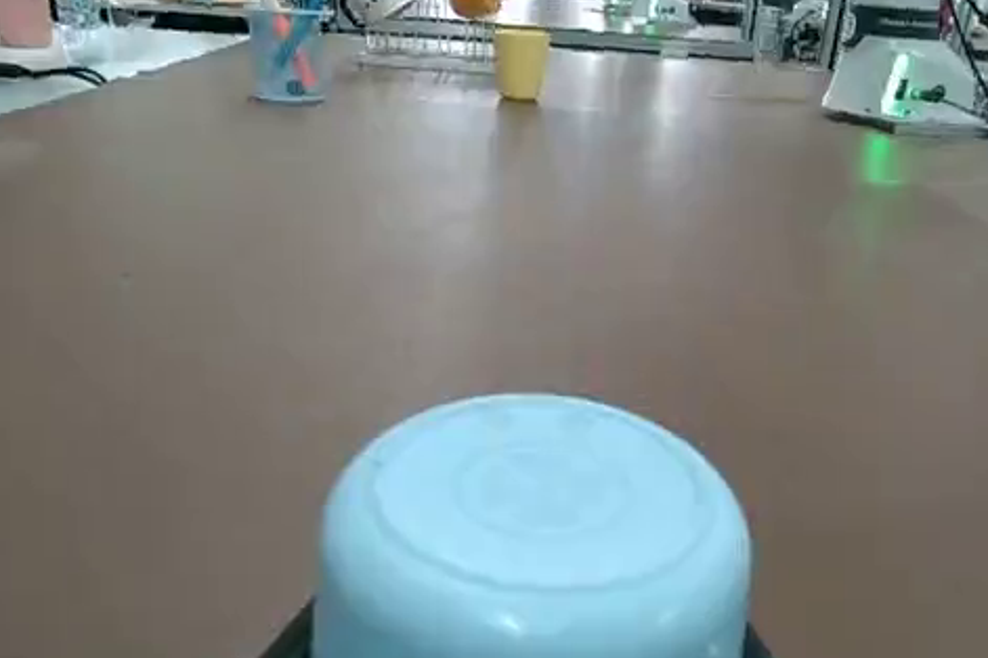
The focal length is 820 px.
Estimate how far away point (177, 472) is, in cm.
27.1
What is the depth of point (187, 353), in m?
0.350
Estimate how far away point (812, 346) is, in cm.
40.4
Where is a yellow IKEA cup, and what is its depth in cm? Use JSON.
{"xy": [521, 49], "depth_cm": 106.0}
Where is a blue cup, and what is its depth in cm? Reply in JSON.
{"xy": [284, 38], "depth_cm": 92.6}
